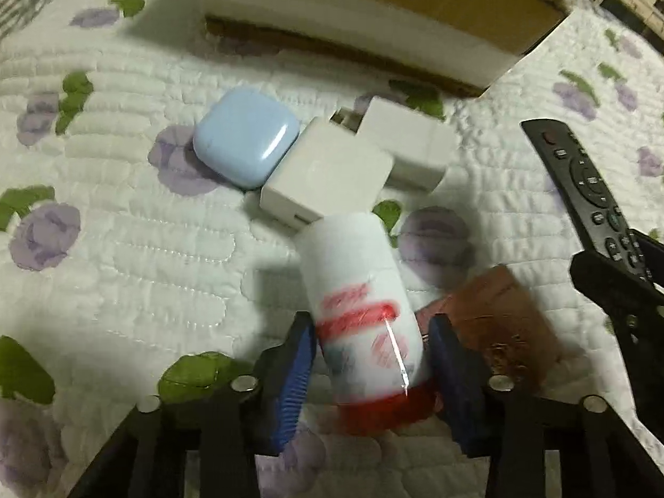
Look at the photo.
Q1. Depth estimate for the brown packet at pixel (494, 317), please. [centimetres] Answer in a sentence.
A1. From the viewpoint of this photo, the brown packet at pixel (494, 317) is 15.3 cm away.

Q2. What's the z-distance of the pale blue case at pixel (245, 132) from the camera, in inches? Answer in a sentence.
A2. Seen from the camera, the pale blue case at pixel (245, 132) lies at a depth of 5.8 in.

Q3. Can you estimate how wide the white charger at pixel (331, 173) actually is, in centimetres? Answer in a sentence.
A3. The width of the white charger at pixel (331, 173) is 4.8 cm.

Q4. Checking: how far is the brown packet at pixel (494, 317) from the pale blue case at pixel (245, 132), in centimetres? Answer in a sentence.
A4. The vector from the brown packet at pixel (494, 317) to the pale blue case at pixel (245, 132) has a length of 15.4 cm.

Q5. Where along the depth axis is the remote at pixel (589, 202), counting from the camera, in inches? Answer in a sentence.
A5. From the lens, the remote at pixel (589, 202) is about 4.7 in away.

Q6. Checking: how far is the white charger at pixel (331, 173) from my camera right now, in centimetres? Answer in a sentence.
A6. The distance between the lens and the white charger at pixel (331, 173) is 14.9 cm.

